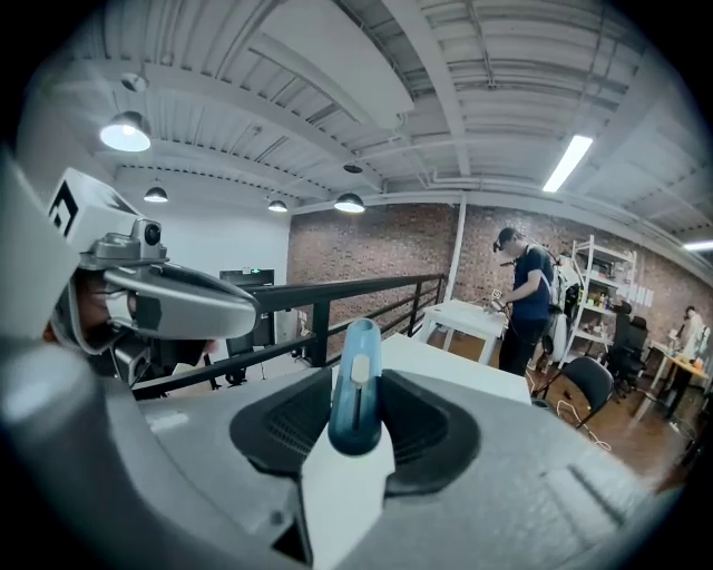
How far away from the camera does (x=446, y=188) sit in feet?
8.86

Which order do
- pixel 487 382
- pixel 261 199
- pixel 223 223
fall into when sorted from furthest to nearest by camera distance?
pixel 261 199
pixel 223 223
pixel 487 382

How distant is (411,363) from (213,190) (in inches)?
220.85

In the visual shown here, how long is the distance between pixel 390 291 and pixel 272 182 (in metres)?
3.63

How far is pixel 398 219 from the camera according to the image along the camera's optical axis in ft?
11.11

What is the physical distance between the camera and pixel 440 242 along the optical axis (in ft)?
9.72

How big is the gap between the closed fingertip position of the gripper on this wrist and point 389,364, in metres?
0.50

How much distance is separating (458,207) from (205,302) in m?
3.60

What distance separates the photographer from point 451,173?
259.9 cm

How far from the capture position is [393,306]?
51.07 inches

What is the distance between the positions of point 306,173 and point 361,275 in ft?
9.07

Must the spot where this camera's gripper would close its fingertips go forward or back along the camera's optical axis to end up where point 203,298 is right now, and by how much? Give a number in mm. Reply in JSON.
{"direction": "back", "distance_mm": 31}

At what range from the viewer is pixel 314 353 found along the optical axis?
723mm

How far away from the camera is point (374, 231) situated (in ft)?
12.21

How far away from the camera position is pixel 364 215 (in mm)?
3834

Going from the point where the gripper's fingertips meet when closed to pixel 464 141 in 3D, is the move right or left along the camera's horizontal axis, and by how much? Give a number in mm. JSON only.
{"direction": "right", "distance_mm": 1155}

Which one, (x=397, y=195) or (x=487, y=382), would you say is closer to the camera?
(x=487, y=382)

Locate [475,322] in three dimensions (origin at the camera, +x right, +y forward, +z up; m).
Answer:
(0.853, 1.066, -0.270)

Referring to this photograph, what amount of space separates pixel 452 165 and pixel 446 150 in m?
0.45

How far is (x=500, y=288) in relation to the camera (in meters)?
2.40

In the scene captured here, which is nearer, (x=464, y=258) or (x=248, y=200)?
(x=464, y=258)

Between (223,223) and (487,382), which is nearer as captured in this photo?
(487,382)

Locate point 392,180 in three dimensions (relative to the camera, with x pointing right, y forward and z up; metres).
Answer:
(0.794, 3.422, 2.366)

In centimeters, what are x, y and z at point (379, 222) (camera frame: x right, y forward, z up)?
(48.8, 363.8, 142.1)

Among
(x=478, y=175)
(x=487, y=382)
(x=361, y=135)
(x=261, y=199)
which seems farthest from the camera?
(x=261, y=199)

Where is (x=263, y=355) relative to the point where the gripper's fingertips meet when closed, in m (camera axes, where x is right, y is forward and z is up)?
(-0.304, 0.386, -0.181)

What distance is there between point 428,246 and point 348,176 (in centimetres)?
234.5
